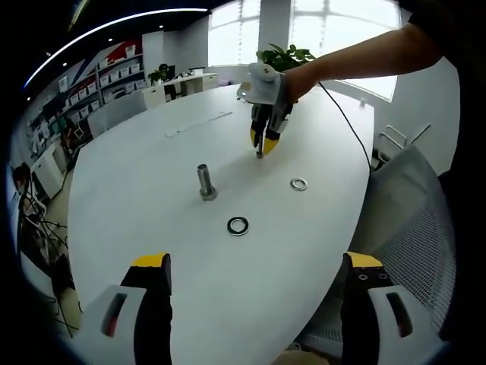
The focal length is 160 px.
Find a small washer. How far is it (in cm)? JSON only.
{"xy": [233, 220], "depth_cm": 25.6}
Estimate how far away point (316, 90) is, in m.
1.35
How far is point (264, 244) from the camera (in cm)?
22.7
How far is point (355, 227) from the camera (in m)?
0.25
